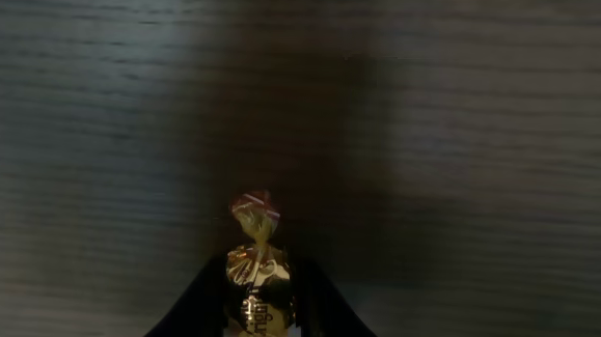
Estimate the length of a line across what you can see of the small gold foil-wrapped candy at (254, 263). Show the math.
Real span ~ 1.5 cm
Edges: (227, 263), (287, 263)
Span in the image = 287 - 227 = 60 px
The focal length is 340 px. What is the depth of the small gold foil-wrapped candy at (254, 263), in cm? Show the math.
Distance from the camera = focal length * real span / span in the image = 340 * 1.5 / 60 = 8.5 cm
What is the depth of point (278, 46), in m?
0.076
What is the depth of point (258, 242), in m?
0.085
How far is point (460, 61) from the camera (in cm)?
7.6
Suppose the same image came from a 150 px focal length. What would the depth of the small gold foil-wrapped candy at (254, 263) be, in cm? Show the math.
Distance from the camera = focal length * real span / span in the image = 150 * 1.5 / 60 = 3.8 cm
